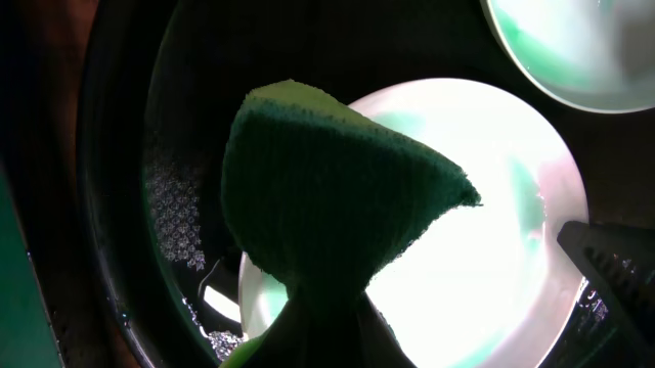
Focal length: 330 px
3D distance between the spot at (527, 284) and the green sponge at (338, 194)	17 centimetres
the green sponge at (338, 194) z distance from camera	8 centimetres
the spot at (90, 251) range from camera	13 centimetres
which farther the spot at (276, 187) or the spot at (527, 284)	the spot at (527, 284)
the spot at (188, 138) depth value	14 centimetres
